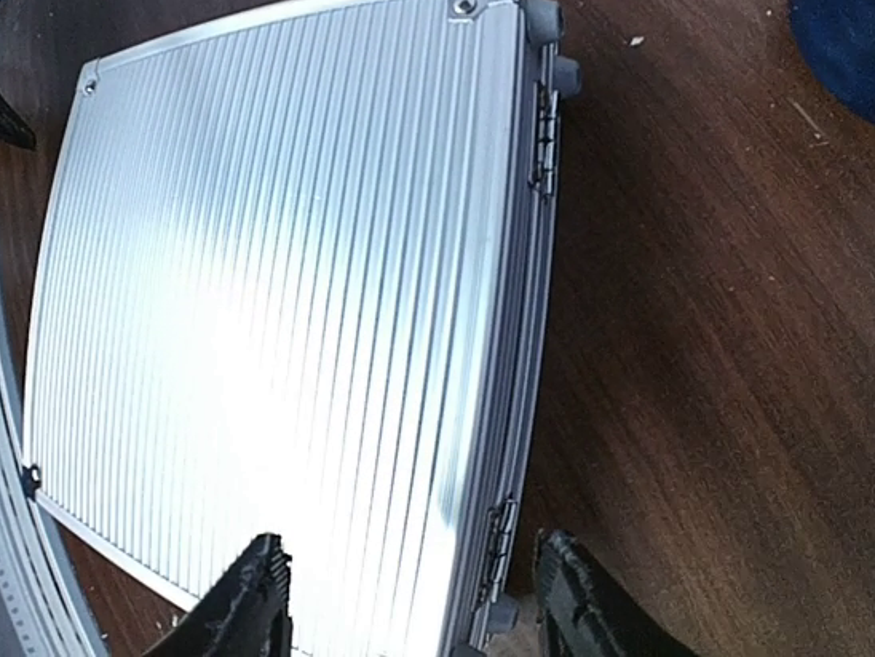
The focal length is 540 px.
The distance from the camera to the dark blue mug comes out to 11.5 centimetres.
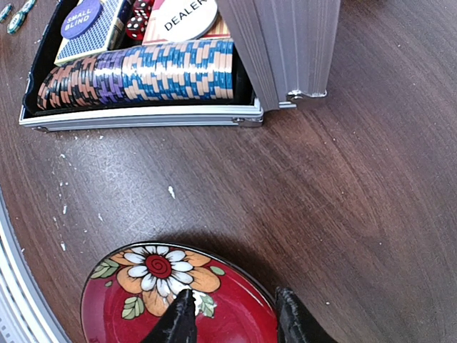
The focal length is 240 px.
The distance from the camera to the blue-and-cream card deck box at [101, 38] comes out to 15.9 centimetres.
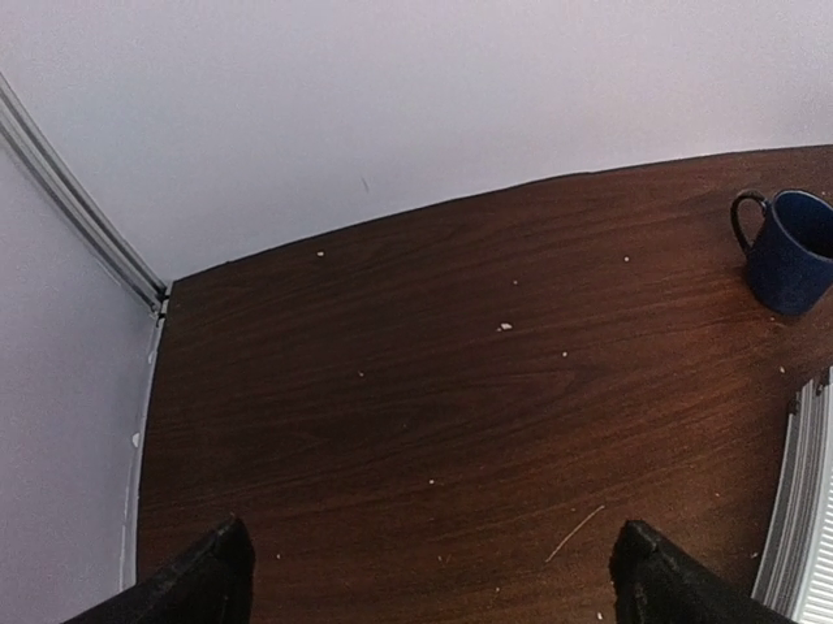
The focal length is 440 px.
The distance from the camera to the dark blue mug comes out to 26.8 centimetres.
